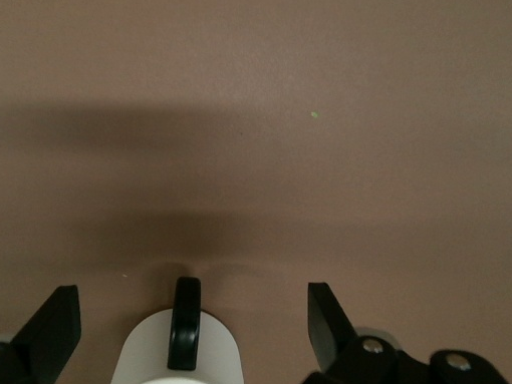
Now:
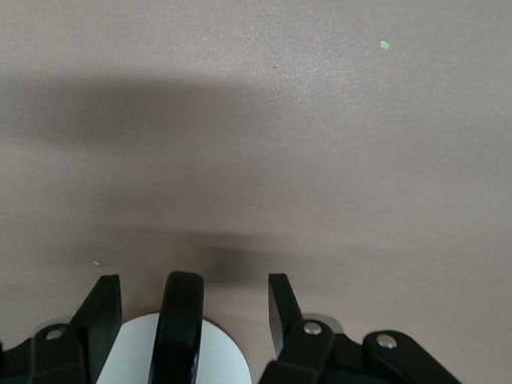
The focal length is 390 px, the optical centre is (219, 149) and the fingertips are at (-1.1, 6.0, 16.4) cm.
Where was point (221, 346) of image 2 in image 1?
[215, 331]
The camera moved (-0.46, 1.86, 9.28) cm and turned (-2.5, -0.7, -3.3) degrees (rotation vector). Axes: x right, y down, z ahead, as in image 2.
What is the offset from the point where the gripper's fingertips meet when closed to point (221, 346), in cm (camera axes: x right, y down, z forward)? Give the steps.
Match in image 1: (215, 331)
Lens distortion: small
Corrected for the turn = (215, 331) rotated by (2.5, 0.7, 3.3) degrees = (210, 310)
Parallax in y = 310 − 346 = -36 px
Pixels from centre = 310 − 149 = 161 px
Depth = (focal length × move down − pixels from centre × move ahead) ÷ parallax = (390 × 1.86 − 161 × 9.28) ÷ (-36) = (725.4 − 1494.08) ÷ (-36) = -768.68 ÷ (-36) = 21.4 cm
Right of the camera = (x − centre x) × depth ÷ focal length = (221 − 219) × 21.4 ÷ 390 = 0.1 cm
Down from the camera = (y − centre y) × depth ÷ focal length = (346 − 149) × 21.4 ÷ 390 = 10.8 cm
From the fingertips = (right, down, depth) − fingertips = (0.1, 10.8, 21.4) − (-1.1, 6.0, 16.4) = (1.2, 4.8, 5.0) cm
Between the fingers? no
